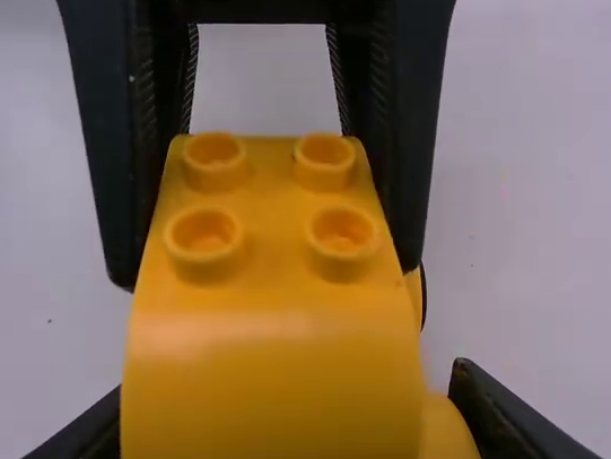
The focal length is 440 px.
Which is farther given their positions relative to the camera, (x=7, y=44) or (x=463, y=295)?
(x=7, y=44)

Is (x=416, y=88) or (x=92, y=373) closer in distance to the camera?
(x=416, y=88)

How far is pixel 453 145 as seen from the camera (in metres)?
0.179

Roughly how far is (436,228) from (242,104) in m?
0.104

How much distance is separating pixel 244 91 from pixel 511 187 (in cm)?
12.3

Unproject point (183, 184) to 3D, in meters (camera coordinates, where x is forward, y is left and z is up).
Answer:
(0.063, 0.017, 0.006)

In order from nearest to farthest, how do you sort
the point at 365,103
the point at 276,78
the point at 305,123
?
1. the point at 365,103
2. the point at 305,123
3. the point at 276,78

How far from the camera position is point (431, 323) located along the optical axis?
123 millimetres

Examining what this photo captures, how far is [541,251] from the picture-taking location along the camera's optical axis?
141 mm

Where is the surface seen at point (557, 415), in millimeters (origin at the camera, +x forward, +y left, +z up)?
(106, -60, -45)

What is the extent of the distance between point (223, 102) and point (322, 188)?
15.0cm

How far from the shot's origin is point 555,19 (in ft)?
0.888

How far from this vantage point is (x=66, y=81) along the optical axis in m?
0.210

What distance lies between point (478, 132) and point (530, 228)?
55 millimetres

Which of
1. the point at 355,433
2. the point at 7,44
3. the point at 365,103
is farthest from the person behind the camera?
the point at 7,44

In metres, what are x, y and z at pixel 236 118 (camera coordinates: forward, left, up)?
(0.190, 0.030, 0.048)

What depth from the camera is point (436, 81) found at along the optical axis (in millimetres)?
62

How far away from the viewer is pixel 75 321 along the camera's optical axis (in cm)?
12.1

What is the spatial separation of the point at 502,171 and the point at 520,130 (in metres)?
0.032

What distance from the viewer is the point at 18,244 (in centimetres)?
14.0

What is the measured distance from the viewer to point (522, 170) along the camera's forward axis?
0.555 ft

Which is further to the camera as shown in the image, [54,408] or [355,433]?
[54,408]

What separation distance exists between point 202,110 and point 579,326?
162mm
